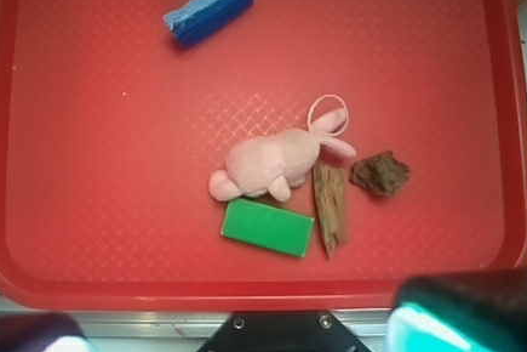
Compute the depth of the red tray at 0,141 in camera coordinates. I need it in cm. 30.0 centimeters
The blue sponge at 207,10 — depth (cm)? 29.5 centimeters
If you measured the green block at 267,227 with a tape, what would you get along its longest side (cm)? 6.4 centimeters
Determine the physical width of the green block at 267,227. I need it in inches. 1.2 inches
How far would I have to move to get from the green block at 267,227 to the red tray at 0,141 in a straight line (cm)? 21.5 centimeters
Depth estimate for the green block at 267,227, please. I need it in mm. 292 millimeters
